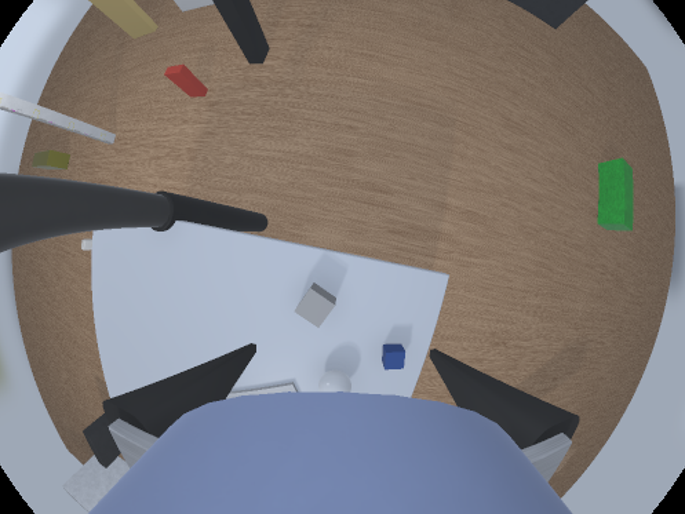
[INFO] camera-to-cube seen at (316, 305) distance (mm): 421
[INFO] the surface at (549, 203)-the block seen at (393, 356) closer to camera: block seen at (393, 356)
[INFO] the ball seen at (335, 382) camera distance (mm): 431
